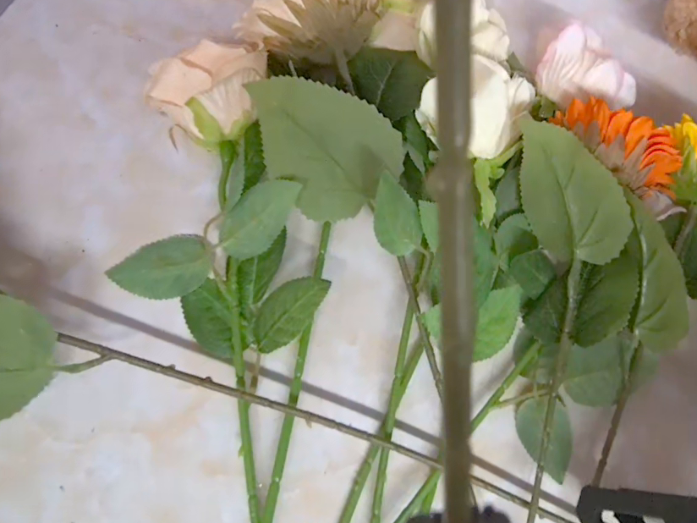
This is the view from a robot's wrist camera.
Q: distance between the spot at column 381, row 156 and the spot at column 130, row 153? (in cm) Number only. 15.0
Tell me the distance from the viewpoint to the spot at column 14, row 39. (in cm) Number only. 37.5
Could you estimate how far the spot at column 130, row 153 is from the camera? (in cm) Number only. 36.4
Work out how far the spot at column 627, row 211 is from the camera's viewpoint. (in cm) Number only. 30.6
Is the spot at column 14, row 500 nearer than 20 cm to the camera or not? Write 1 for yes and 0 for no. 0
